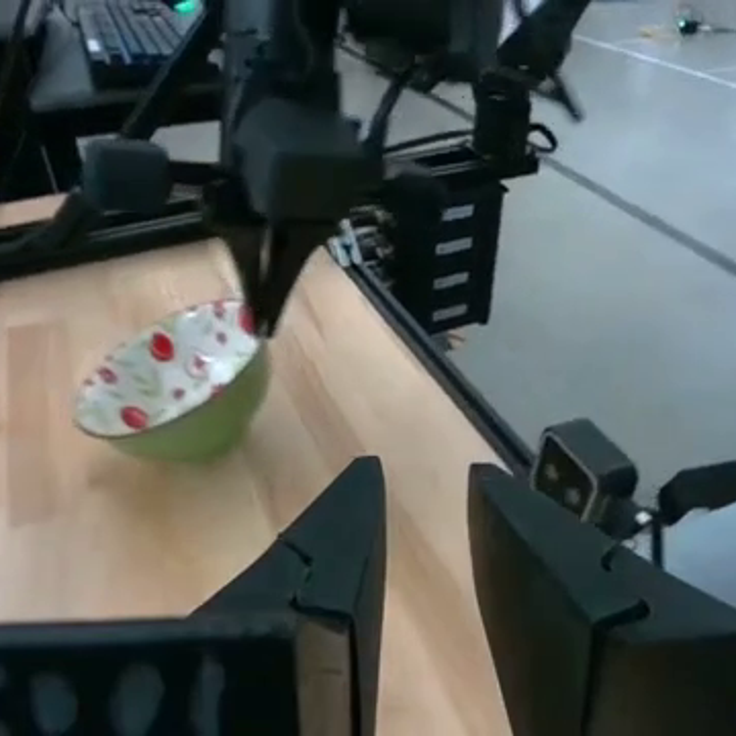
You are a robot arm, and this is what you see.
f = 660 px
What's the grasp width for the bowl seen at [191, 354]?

10.5 cm

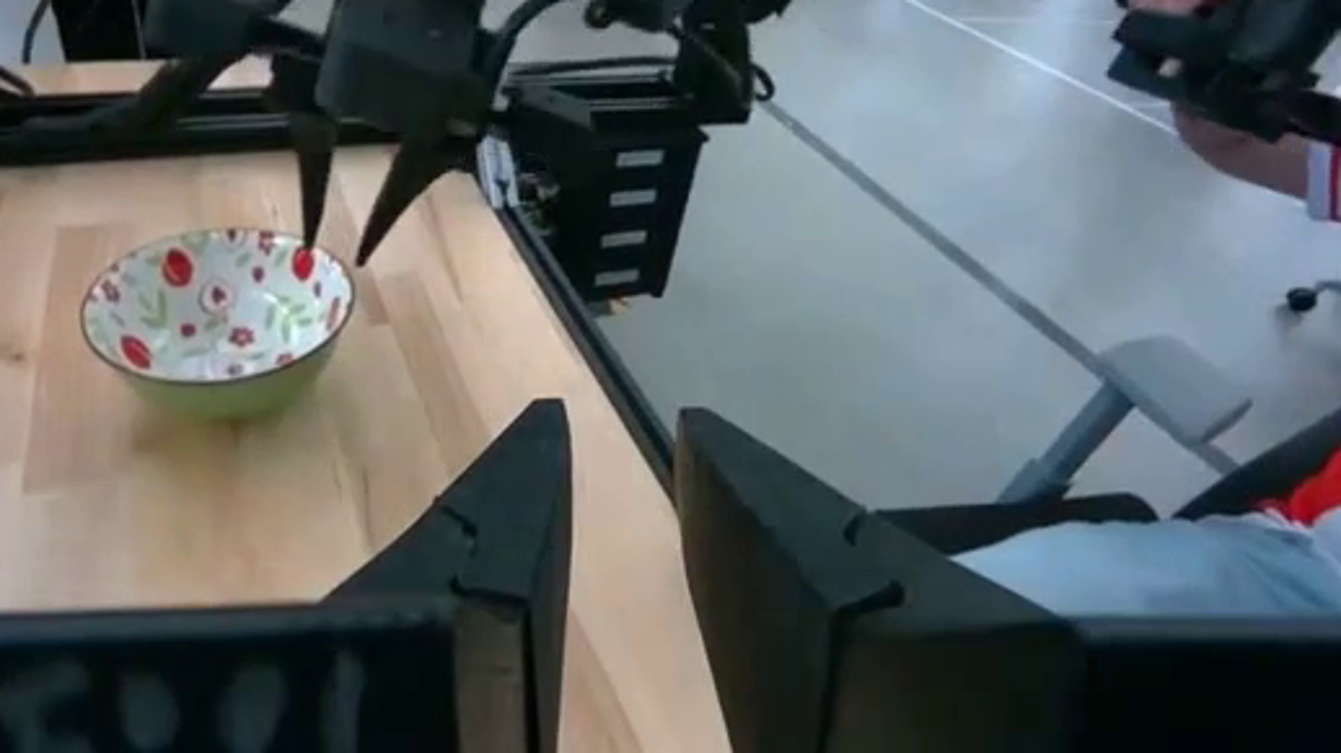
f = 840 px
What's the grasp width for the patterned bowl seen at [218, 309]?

11.3 cm

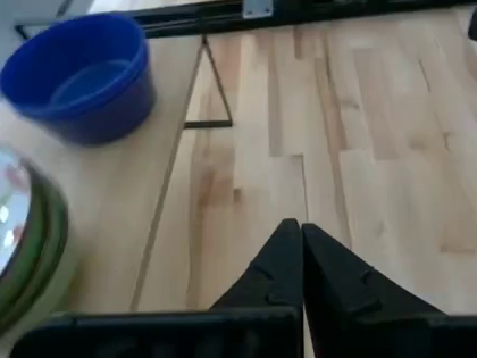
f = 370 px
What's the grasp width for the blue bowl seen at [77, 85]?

10.9 cm

